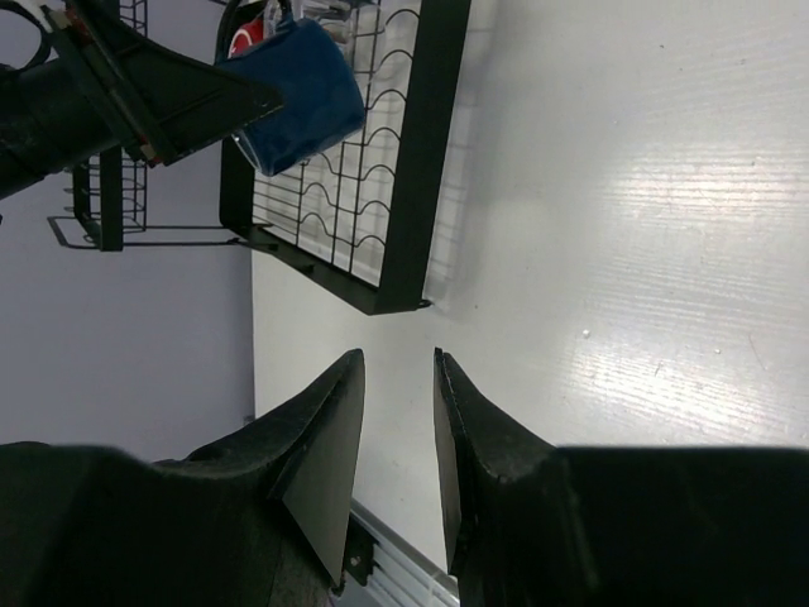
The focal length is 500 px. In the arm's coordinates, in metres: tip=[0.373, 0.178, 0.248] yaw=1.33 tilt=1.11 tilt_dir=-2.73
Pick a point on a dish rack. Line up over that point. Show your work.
Dish rack: pixel (346, 218)
Going straight down, the gripper lands at: (710, 310)
Error right in the picture ≈ -0.361 m
Error up in the picture ≈ 0.076 m
Picture right, in the arm's axes = (cos(yaw), sin(yaw)) = (cos(1.33), sin(1.33)) = (0.238, 0.971)
Picture up, in the arm's axes = (-sin(yaw), cos(yaw)) = (-0.971, 0.238)
Move = error right × picture right + error up × picture up = -0.361 × (0.238, 0.971) + 0.076 × (-0.971, 0.238) = (-0.160, -0.332) m
New position = tip + move = (0.373, 0.178) + (-0.160, -0.332) = (0.213, -0.154) m
Length of the move = √((-0.160)² + (-0.332)²) = 0.369 m
Lined up to begin with (within 0.02 m)? 0.369 ≥ 0.02, so no
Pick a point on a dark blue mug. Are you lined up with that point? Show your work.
Dark blue mug: pixel (298, 62)
Going straight down, the gripper lands at: (710, 310)
Error right in the picture ≈ -0.201 m
Error up in the picture ≈ 0.165 m
Picture right, in the arm's axes = (cos(yaw), sin(yaw)) = (cos(1.33), sin(1.33)) = (0.238, 0.971)
Picture up, in the arm's axes = (-sin(yaw), cos(yaw)) = (-0.971, 0.238)
Move = error right × picture right + error up × picture up = -0.201 × (0.238, 0.971) + 0.165 × (-0.971, 0.238) = (-0.208, -0.156) m
New position = tip + move = (0.373, 0.178) + (-0.208, -0.156) = (0.165, 0.022) m
Length of the move = √((-0.208)² + (-0.156)²) = 0.260 m
Lined up (within 0.02 m)? 0.260 ≥ 0.02, so no
